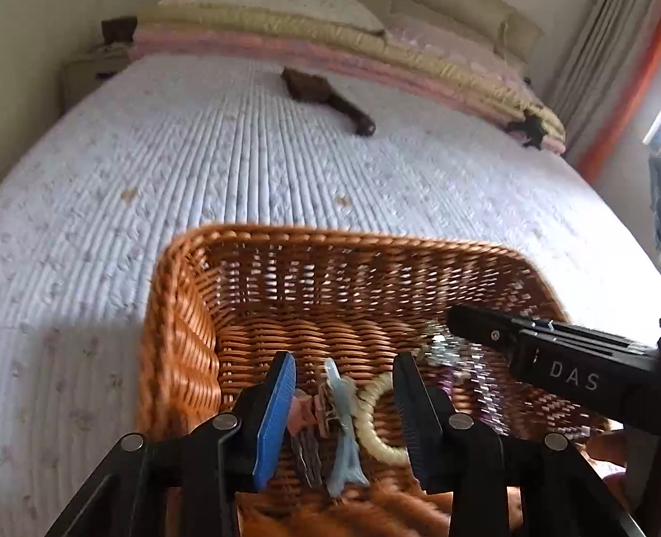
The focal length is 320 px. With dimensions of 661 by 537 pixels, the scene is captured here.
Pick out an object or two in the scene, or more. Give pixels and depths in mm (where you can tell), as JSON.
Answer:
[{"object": "pink clip", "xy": [301, 412], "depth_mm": 155}, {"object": "dark brush", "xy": [327, 100], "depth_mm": 565}, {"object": "pale blue hair clip", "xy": [343, 420], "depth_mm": 156}, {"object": "cream beaded bracelet", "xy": [379, 420]}, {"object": "wicker basket", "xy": [182, 337], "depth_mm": 139}, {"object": "quilted bed", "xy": [249, 170], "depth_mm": 337}]

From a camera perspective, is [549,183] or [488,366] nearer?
[488,366]

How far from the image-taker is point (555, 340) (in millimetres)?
96

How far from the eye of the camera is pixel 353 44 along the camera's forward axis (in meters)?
0.79

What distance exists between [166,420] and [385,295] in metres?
0.17

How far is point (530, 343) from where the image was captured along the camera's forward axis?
0.10 metres

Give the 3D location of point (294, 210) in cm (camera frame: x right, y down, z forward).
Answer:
(-3.6, -5.6, 30.9)

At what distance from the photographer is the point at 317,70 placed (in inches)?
30.45

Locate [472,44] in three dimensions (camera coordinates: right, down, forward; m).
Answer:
(0.565, -0.924, 0.985)

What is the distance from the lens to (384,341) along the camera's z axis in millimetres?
214

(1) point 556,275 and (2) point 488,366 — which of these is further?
(1) point 556,275

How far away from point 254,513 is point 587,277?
22.22 inches

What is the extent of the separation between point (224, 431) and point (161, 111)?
484 millimetres

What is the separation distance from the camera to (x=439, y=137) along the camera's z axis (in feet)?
2.03

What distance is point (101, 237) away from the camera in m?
0.22

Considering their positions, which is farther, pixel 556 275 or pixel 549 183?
pixel 549 183

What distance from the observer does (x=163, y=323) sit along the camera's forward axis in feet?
0.42
